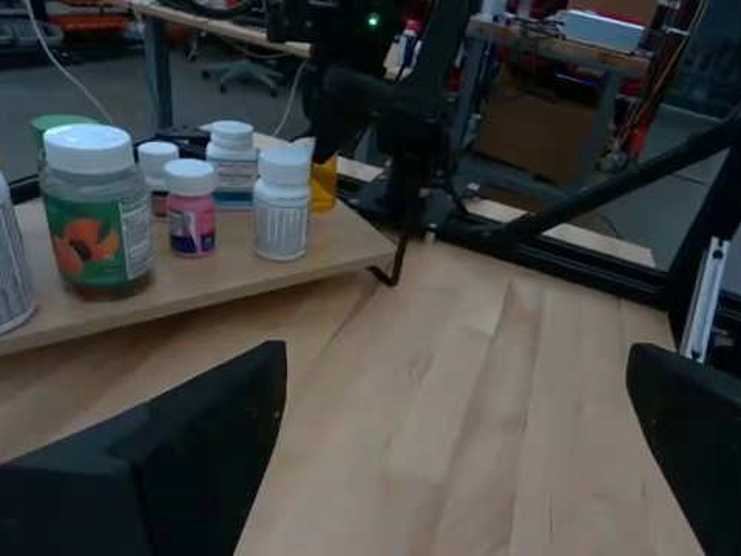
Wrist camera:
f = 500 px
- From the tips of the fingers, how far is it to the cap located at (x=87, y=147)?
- Around 31.6 centimetres, I'd say.
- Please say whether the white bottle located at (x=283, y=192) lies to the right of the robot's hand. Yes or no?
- No.
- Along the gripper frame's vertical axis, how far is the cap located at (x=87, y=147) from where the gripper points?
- Move the gripper 2.9 centimetres up.
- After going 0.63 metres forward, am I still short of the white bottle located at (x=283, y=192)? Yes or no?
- No.
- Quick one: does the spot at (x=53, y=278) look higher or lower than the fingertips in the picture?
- The spot at (x=53, y=278) is higher in the picture.
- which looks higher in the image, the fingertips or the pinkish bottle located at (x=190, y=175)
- In the image, the pinkish bottle located at (x=190, y=175) appears higher than the fingertips.
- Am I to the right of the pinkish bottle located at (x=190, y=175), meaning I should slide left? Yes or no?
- Yes.
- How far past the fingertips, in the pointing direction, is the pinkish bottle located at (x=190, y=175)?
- 30.7 centimetres from the fingertips.
